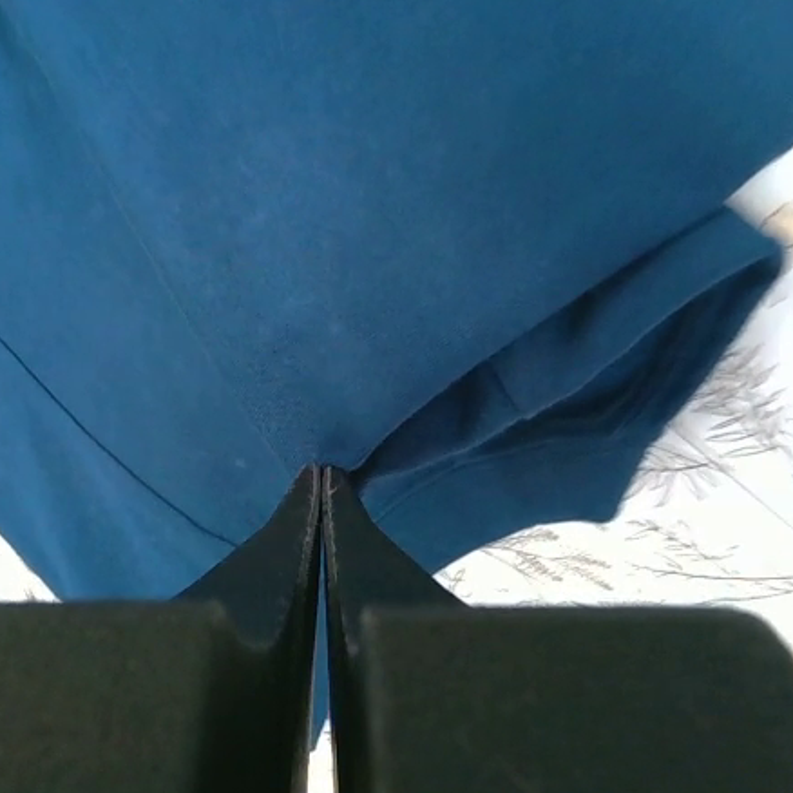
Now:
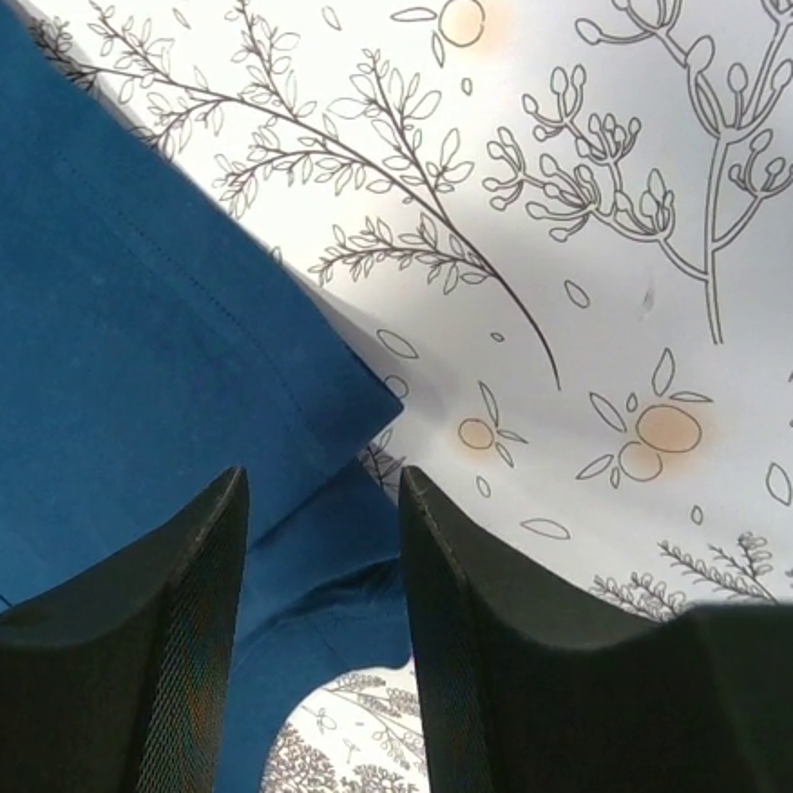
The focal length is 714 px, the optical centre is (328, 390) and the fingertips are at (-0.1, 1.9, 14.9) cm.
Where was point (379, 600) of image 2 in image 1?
[627, 426]
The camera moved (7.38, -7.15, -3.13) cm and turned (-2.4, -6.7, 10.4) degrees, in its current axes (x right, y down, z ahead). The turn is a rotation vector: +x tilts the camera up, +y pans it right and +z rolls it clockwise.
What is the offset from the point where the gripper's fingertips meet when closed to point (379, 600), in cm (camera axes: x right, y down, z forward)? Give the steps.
Same point in image 1: (627, 426)
Lens distortion: small
Without the rotation = (627, 426) rotated by (2.4, 6.7, -10.4) degrees = (729, 332)
Parallax in x = 729 - 379 = 350 px
Pixels from centre = 729 - 328 = 401 px
Depth = (focal length * move right - pixels from centre * move ahead) / parallax = (714 * 7.38 - 401 * (-3.13)) / 350 = (5269.32 - (-1255.13)) / 350 = 6524.45 / 350 = 18.6 cm
Right of the camera = (x - centre x) * depth / focal length = (379 - 328) * 18.6 / 714 = 1.3 cm
Down from the camera = (y - centre y) * depth / focal length = (600 - 390) * 18.6 / 714 = 5.5 cm
From the fingertips = (right, down, depth) - fingertips = (1.3, 5.5, 18.6) - (-0.1, 1.9, 14.9) = (1.4, 3.6, 3.7) cm
Would closing now pinch that exact spot? no
